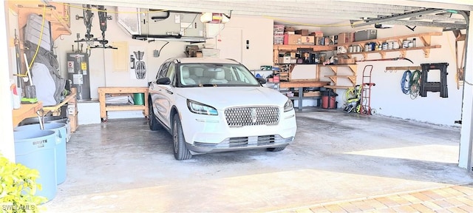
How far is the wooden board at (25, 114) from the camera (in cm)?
366.2
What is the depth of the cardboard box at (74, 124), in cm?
682.8
